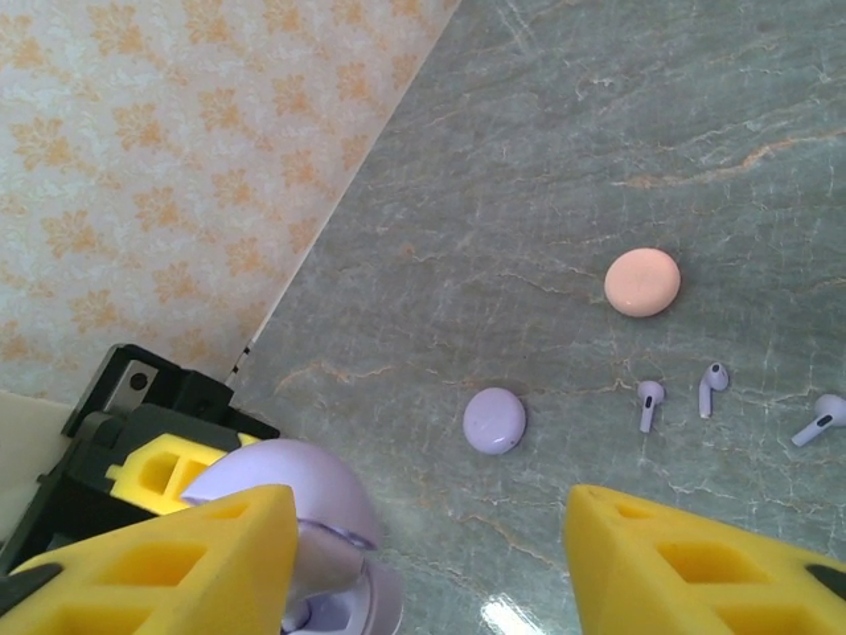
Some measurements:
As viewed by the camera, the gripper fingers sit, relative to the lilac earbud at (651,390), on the left.
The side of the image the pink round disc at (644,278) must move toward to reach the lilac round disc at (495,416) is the left.
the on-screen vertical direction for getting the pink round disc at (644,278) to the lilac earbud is down
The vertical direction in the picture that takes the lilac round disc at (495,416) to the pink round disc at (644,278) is up.
